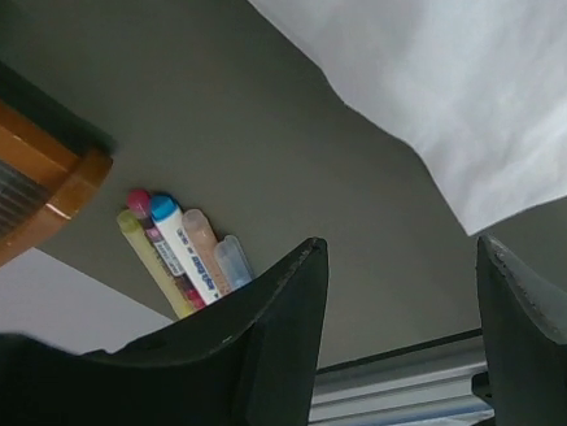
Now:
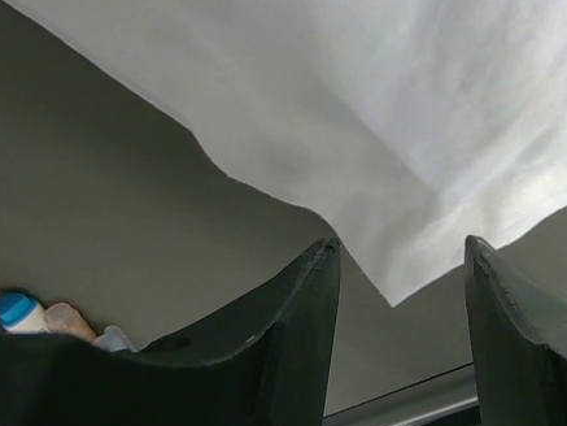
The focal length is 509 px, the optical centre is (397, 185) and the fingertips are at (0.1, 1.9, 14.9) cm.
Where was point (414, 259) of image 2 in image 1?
[492, 195]
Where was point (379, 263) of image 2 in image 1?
[461, 195]
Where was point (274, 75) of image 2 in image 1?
[392, 22]
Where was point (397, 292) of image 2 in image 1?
[474, 224]
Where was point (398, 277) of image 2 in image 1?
[476, 210]
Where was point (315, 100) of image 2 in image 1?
[422, 46]
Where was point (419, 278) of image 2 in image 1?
[494, 214]
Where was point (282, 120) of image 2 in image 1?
[394, 61]
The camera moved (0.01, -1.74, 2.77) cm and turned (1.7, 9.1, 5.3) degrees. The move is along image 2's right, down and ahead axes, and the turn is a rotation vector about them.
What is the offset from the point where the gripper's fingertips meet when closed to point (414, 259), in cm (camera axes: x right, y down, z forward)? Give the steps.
Same point in image 1: (492, 195)
Lens distortion: small
With the camera's turn undone = (492, 195) rotated by (-1.7, -9.1, -5.3) degrees = (411, 205)
Shift in y = 205 − 259 = -54 px
Pixels from centre = 205 − 185 = 20 px
Depth = (focal length × move down − pixels from centre × move ahead) ÷ shift = (509 × (-1.74) − 20 × 2.77) ÷ (-54) = (-885.66 − 55.4) ÷ (-54) = -941.06 ÷ (-54) = 17.4 cm
Right of the camera = (x − centre x) × depth ÷ focal length = (414 − 397) × 17.4 ÷ 509 = 0.6 cm
Down from the camera = (y − centre y) × depth ÷ focal length = (259 − 185) × 17.4 ÷ 509 = 2.5 cm
Offset = (right, down, depth) − fingertips = (0.6, 2.5, 17.4) − (0.1, 1.9, 14.9) = (0.5, 0.6, 2.5) cm
Would closing now pinch that exact spot? no
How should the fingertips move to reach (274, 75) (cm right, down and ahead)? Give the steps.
Same point in image 1: (392, 22)
Lens distortion: small
With the camera's turn undone = (392, 22) rotated by (-1.7, -9.1, -5.3) degrees = (296, 41)
Shift in y = 41 − 75 = -34 px
Pixels from centre = 41 − 185 = -144 px
Depth = (focal length × move down − pixels from centre × move ahead) ÷ shift = (509 × (-1.74) − (-144) × 2.77) ÷ (-34) = (-885.66 − (-398.88)) ÷ (-34) = -486.78 ÷ (-34) = 14.3 cm
Right of the camera = (x − centre x) × depth ÷ focal length = (274 − 397) × 14.3 ÷ 509 = -3.5 cm
Down from the camera = (y − centre y) × depth ÷ focal length = (75 − 185) × 14.3 ÷ 509 = -3.1 cm
Offset = (right, down, depth) − fingertips = (-3.5, -3.1, 14.3) − (0.1, 1.9, 14.9) = (-3.6, -5.0, -0.6) cm
Would closing now pinch that exact spot? no
